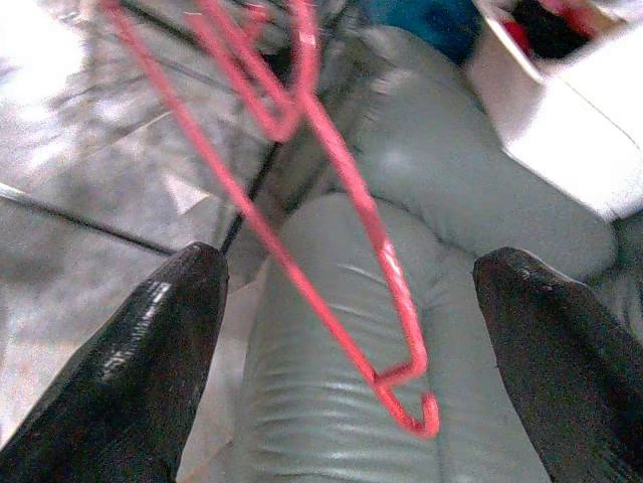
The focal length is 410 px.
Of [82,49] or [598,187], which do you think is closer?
[598,187]

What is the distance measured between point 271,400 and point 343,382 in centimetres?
8.6

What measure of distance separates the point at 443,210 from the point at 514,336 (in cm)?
56.2

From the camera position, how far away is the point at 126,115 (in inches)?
38.76

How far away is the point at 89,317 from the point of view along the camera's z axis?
2.382 ft

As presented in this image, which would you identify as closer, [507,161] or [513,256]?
[513,256]

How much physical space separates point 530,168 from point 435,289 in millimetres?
264

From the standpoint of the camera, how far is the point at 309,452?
40.6 centimetres

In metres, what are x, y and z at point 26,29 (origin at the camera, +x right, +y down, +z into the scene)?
(-0.719, -0.504, 0.980)

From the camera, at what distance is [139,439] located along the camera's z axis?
0.061 metres

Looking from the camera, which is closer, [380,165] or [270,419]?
[270,419]

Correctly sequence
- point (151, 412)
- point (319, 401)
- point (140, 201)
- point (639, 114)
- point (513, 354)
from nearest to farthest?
point (151, 412), point (513, 354), point (319, 401), point (639, 114), point (140, 201)

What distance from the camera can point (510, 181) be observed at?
622 millimetres

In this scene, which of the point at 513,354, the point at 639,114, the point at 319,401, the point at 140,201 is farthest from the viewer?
the point at 140,201

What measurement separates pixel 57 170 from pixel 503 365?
96.2 cm

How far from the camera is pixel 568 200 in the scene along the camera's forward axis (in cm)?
65.9

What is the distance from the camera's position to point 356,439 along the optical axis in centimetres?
40.4

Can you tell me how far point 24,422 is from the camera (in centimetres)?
5.5

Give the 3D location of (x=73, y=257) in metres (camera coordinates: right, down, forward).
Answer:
(-0.478, 0.037, 0.773)

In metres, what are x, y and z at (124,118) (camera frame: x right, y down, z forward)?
(-0.481, -0.289, 0.976)

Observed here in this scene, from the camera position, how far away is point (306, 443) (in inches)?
16.25

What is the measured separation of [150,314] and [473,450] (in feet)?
1.606

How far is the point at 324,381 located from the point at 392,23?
770 mm
